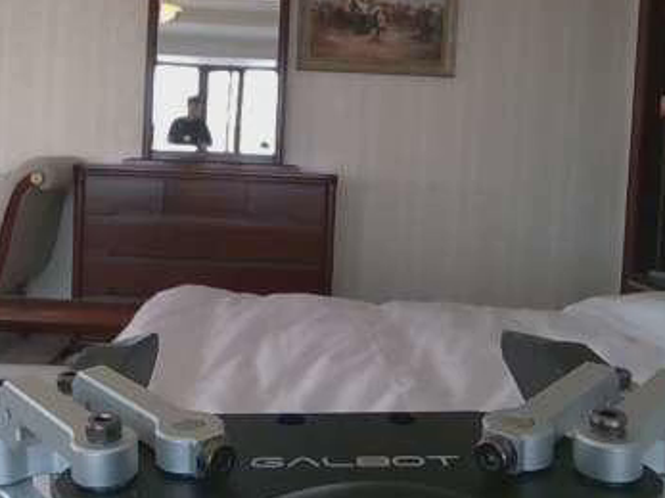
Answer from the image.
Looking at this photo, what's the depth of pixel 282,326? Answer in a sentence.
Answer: The z-distance from the camera to pixel 282,326 is 1515 mm.
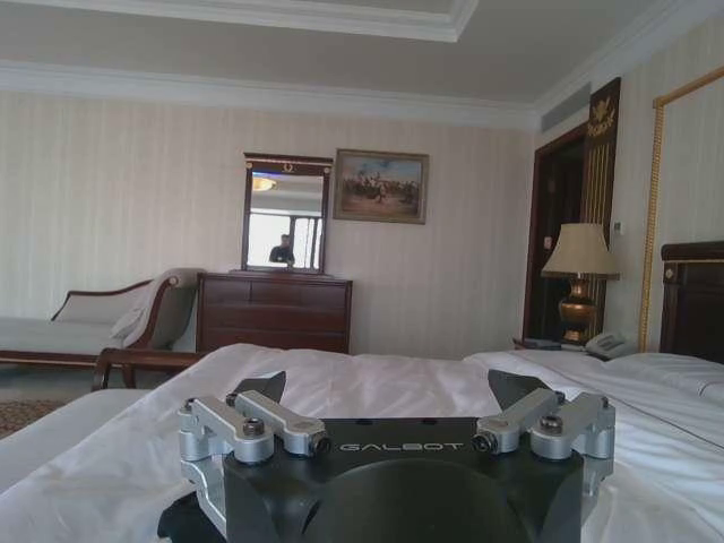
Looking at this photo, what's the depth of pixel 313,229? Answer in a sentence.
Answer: The z-distance from the camera to pixel 313,229 is 3761 mm.
